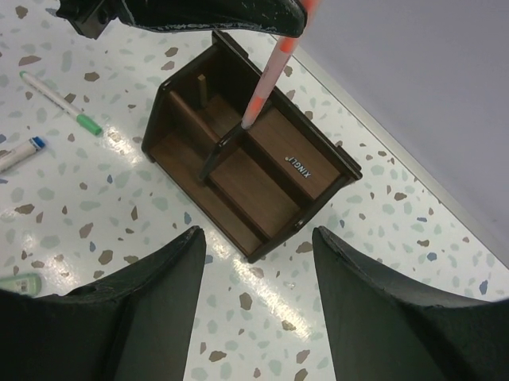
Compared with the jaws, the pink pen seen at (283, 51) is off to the right.
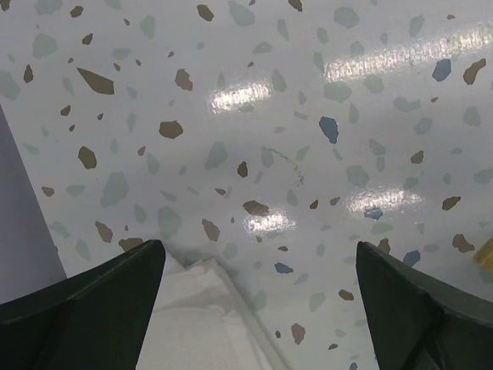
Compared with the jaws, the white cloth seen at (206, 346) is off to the left.
